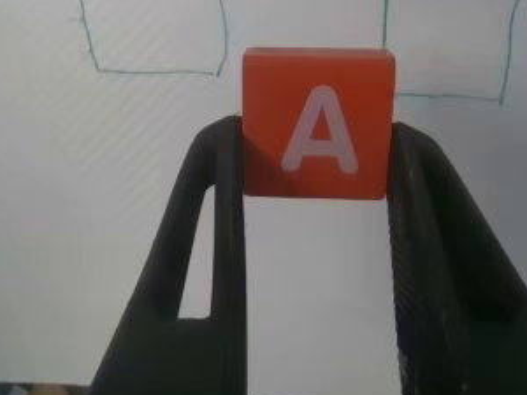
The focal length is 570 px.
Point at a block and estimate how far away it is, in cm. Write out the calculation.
Position in the image: (318, 127)
Edges: (243, 123), (390, 123)
Size in pixels = 390 - 243 = 147 px
Actual size ~ 3.0 cm
Depth = focal length * actual size / size in pixels = 570 * 3.0 / 147 = 11.6 cm
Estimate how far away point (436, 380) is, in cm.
7.8
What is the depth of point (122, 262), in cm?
26.5
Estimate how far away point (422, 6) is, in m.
0.220
